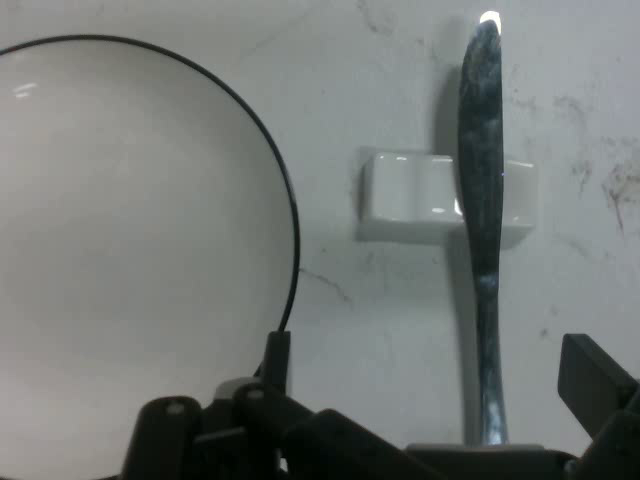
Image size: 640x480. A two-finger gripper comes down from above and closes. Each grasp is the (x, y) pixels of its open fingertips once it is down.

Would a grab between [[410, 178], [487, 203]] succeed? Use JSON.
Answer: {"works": false, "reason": "too_narrow"}

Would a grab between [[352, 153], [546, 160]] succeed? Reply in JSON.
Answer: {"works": true}

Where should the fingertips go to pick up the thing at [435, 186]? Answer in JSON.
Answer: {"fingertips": [[361, 140], [549, 219]]}

